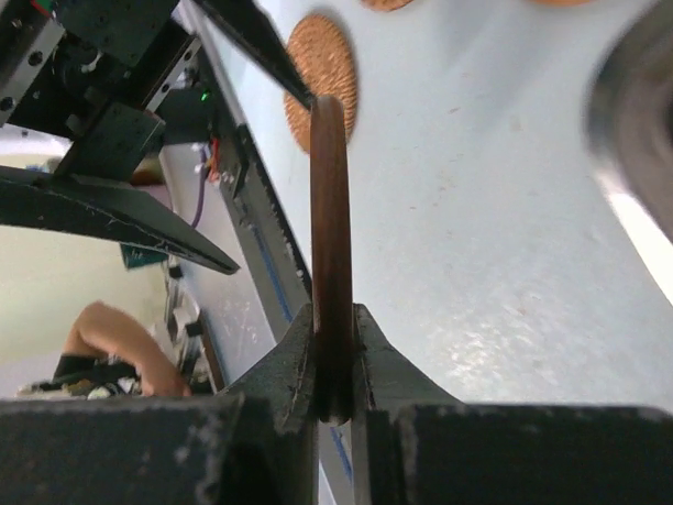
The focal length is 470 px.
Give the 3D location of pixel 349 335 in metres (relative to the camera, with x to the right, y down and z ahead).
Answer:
(0.003, 0.019, 0.107)

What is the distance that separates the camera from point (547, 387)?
0.214m

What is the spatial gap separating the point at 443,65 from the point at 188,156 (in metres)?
0.523

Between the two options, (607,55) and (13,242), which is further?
(13,242)

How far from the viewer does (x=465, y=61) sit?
21.7 centimetres

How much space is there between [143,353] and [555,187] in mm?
1006

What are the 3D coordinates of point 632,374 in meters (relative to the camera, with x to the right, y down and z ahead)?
(0.113, 0.046, 0.178)

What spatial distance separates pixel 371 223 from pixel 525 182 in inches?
4.96

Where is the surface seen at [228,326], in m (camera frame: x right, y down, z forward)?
(-0.157, 0.107, 0.684)

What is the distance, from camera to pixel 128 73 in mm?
233

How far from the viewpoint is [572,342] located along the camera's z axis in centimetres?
19.8

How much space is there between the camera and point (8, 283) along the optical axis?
1588 millimetres

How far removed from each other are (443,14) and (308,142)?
0.155m

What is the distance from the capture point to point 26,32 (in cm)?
16.3

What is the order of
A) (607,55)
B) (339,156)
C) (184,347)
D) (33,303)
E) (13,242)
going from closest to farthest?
1. (339,156)
2. (607,55)
3. (184,347)
4. (13,242)
5. (33,303)

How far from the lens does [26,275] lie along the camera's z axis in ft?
5.233

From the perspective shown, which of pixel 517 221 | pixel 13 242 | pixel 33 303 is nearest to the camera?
pixel 517 221

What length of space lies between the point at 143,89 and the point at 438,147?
0.500 feet

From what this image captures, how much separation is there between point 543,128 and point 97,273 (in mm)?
1773

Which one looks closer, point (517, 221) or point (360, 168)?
point (517, 221)

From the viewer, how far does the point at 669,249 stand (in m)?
0.150

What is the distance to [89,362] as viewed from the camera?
40.12 inches

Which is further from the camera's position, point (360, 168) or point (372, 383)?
point (360, 168)
